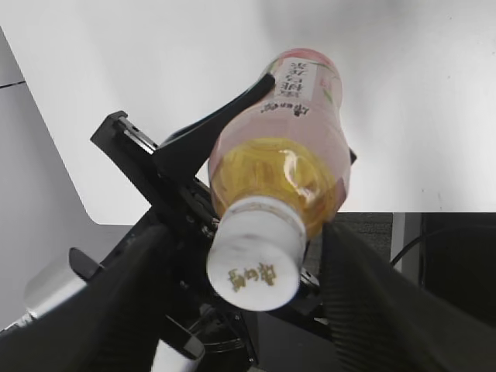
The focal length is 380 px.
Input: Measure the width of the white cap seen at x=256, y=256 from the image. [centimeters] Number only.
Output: 2.7
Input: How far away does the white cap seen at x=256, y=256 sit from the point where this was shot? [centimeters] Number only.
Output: 10.9
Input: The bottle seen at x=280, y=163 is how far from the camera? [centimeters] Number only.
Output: 13.6
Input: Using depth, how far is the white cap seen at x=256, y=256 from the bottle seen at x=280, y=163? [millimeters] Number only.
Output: 39
